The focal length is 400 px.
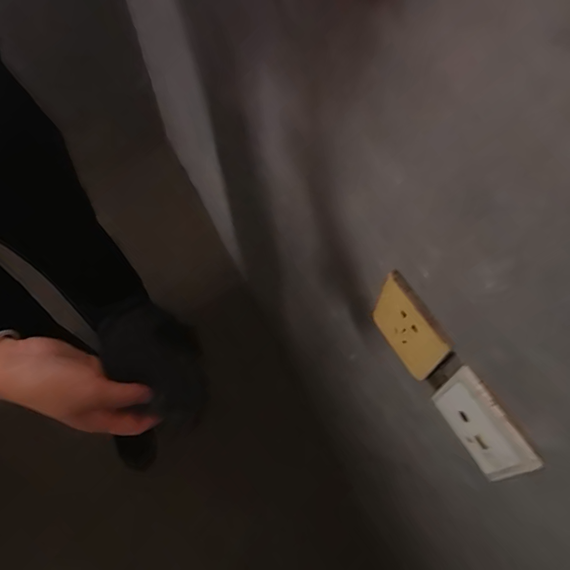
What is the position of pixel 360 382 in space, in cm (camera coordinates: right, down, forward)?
(11.5, 14.8, 61.1)

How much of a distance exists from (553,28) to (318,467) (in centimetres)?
110.3

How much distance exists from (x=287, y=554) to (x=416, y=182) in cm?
103.7

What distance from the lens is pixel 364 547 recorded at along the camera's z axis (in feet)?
3.313

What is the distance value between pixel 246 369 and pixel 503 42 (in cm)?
108.2

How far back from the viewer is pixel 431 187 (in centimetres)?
28.0

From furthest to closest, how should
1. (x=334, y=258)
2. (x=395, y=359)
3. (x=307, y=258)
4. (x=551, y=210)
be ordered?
1. (x=307, y=258)
2. (x=334, y=258)
3. (x=395, y=359)
4. (x=551, y=210)

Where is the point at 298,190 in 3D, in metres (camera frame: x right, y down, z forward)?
(0.018, -0.123, 0.523)

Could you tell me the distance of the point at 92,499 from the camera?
126.9cm

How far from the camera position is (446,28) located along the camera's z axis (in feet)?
0.706

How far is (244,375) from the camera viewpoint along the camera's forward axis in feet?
3.865

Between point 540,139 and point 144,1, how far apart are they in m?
0.972

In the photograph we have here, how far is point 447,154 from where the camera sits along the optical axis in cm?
25.2

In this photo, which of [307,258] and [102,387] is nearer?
[102,387]

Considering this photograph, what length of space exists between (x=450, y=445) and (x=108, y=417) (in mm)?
333

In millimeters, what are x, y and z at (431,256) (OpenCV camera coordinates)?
(114, -22, 311)

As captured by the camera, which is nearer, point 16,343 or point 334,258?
point 16,343

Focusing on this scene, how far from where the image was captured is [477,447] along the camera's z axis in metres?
0.341

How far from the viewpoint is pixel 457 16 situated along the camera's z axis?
207 mm

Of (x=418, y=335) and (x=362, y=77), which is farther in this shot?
(x=418, y=335)

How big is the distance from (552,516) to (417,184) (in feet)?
0.880

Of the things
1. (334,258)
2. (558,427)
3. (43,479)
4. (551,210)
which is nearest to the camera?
(551,210)

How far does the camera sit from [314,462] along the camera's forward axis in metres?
1.088
